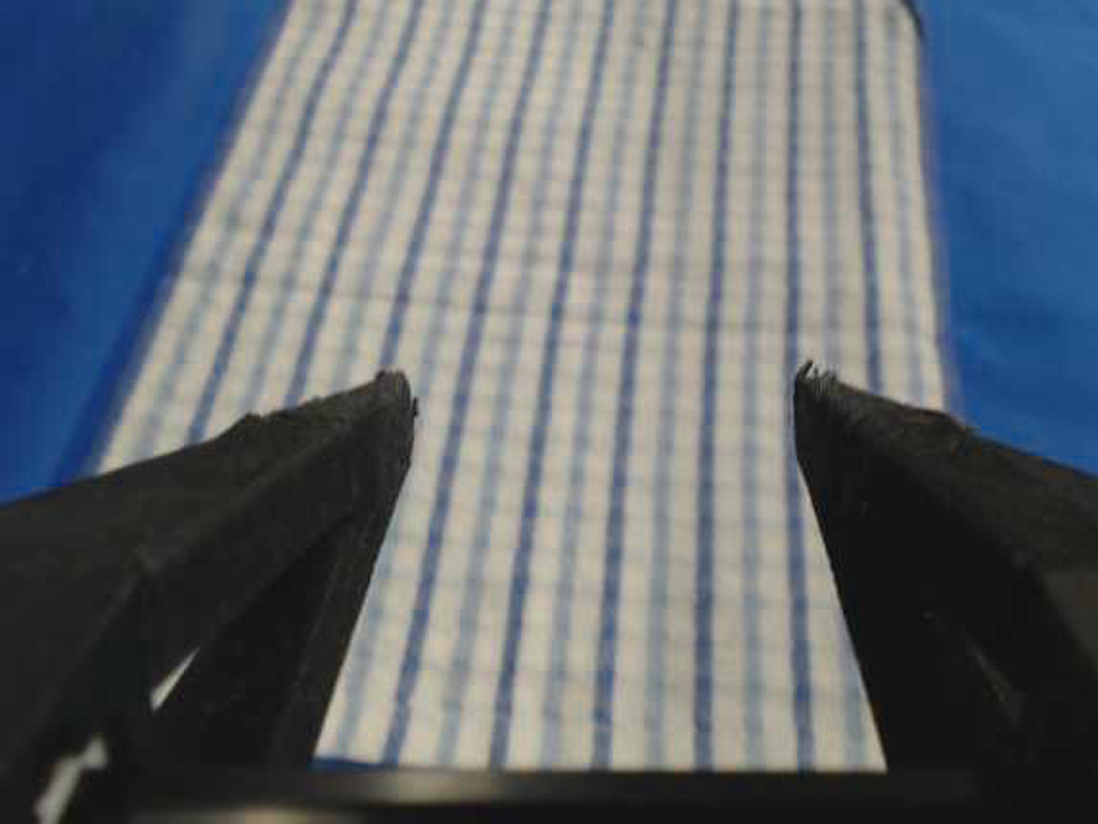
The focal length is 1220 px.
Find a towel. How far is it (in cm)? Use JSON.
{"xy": [585, 200], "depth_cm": 45.8}
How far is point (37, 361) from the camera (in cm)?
39.4
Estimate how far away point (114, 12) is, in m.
0.520
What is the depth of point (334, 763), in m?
0.312
